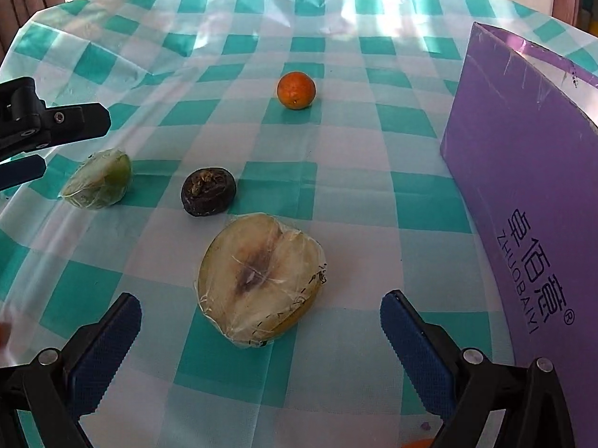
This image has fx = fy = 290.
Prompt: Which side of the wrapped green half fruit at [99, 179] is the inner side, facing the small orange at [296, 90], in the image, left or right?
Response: right

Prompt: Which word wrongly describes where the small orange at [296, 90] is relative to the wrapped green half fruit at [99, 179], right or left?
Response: left

